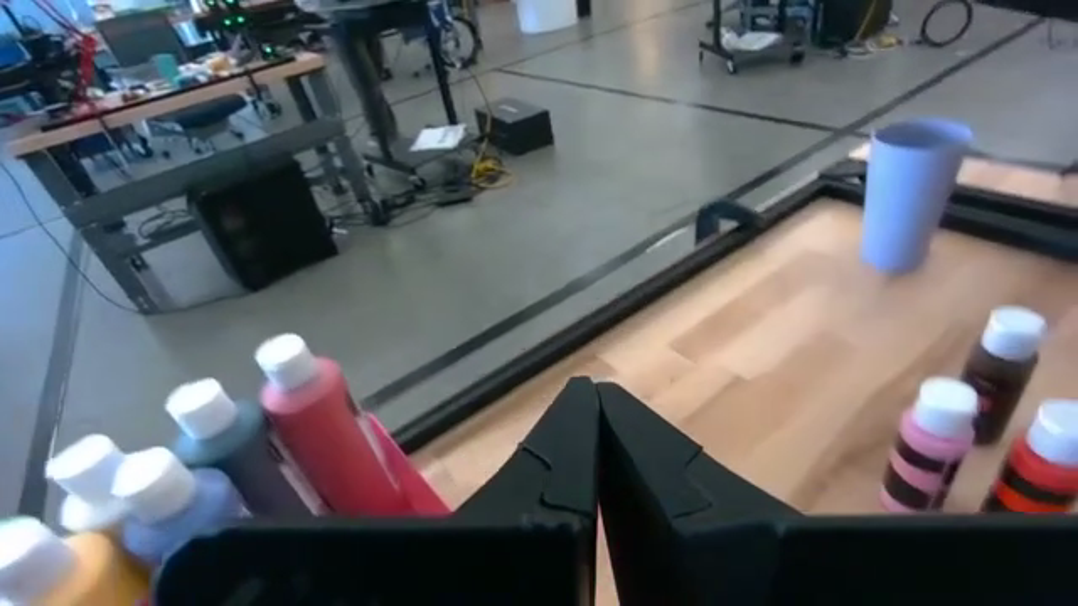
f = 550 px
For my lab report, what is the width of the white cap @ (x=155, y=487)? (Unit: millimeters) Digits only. 37
